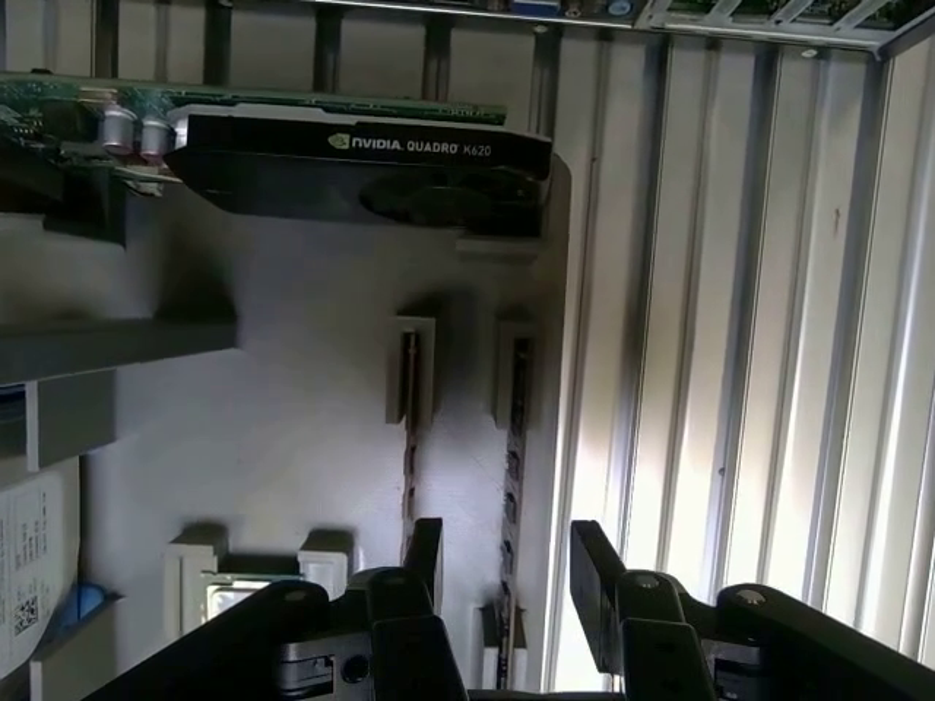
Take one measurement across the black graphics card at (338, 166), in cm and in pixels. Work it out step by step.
Physical size ~ 8.6 cm
Endpoints: (167, 152), (547, 185)
Size in pixels = sqrt((547 - 167)**2 + (185 - 152)**2) = 381 px
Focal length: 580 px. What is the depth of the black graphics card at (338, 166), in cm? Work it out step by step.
Depth = focal length * physical size / size in pixels = 580 * 8.6 / 381 = 13.1 cm
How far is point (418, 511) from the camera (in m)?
0.212
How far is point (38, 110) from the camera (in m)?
0.134
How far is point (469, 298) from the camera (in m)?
0.205
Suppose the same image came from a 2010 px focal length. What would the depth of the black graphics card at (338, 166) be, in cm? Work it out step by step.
Depth = focal length * physical size / size in pixels = 2010 * 8.6 / 381 = 45.4 cm
